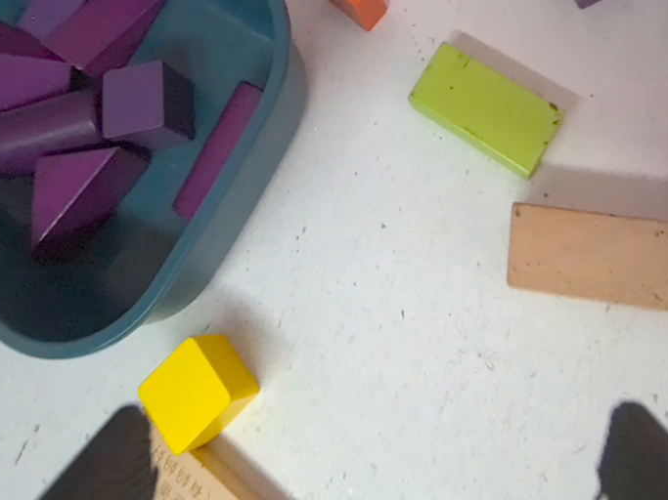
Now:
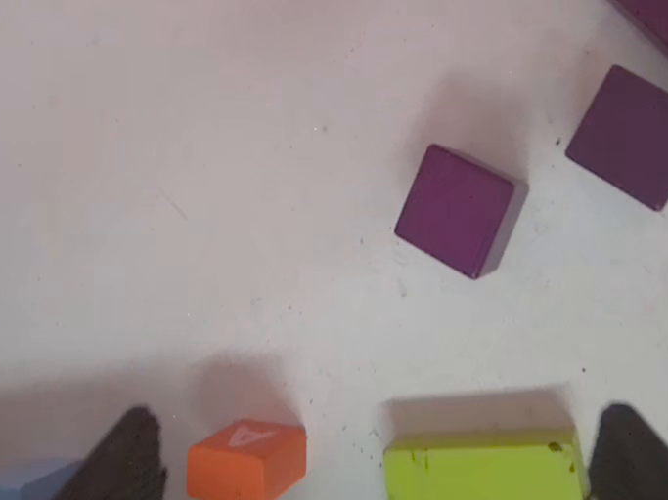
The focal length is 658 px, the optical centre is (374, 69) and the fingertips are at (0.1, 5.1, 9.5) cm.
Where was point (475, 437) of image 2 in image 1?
[504, 77]
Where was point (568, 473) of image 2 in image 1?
[552, 123]
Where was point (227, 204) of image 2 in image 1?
out of view
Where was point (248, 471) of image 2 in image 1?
out of view
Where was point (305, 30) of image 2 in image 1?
out of view
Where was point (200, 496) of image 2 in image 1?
out of view
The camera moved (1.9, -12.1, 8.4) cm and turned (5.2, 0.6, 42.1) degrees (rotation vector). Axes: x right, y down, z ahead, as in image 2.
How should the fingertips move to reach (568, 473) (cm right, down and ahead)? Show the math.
In image 1: (552, 123)
Lens distortion: small
Corrected for the turn = (552, 123) rotated by (-5.2, -0.6, -42.1) degrees = (557, 47)
Disparity in y = 47 - 473 = -426 px
Pixels from centre = 47 - 69 = -22 px
Depth = (focal length × move down - pixels from centre × move ahead) / disparity = (658 × (-12.1) - (-22) × 8.4) / (-426) = (-7961.8 - (-184.8)) / (-426) = -7777 / (-426) = 18.3 cm
Right of the camera ≈ 5.4 cm
Down from the camera ≈ 10.5 cm
From the fingertips = (right, down, depth) - fingertips = (5.4, 10.5, 18.3) - (0.1, 5.1, 9.5) = (5.3, 5.4, 8.8) cm
Between the fingers? no
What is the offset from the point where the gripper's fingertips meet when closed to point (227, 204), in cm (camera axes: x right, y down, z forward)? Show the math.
In image 1: out of view, so can't triangulate
Estimated depth ≈ 27.1 cm
Right of the camera ≈ -6.1 cm
Down from the camera ≈ 5.2 cm
From the fingertips = (right, down, depth) - fingertips = (-6.1, 5.2, 27.1) - (0.1, 5.1, 9.5) = (-6.2, 0.1, 17.6) cm
Between the fingers? no
